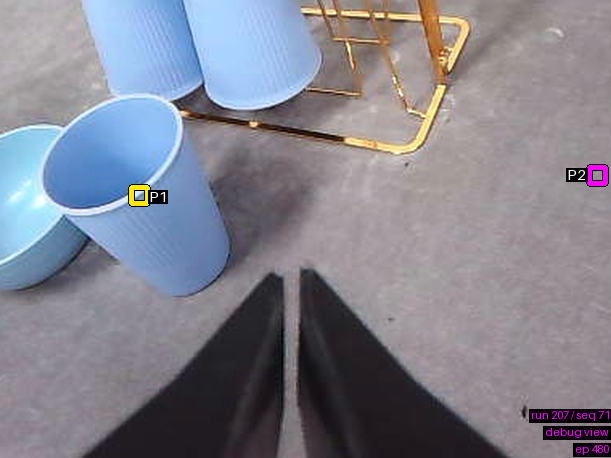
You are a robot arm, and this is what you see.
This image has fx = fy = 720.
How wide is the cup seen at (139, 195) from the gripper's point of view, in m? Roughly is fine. Approx. 0.07 metres.
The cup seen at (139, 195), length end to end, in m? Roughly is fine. Approx. 0.12 metres.
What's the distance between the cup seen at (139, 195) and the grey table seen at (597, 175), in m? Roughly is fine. Approx. 0.25 metres.
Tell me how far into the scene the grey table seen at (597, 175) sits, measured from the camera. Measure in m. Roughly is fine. Approx. 0.41 metres.
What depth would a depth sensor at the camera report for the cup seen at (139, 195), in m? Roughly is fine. Approx. 0.36 metres.
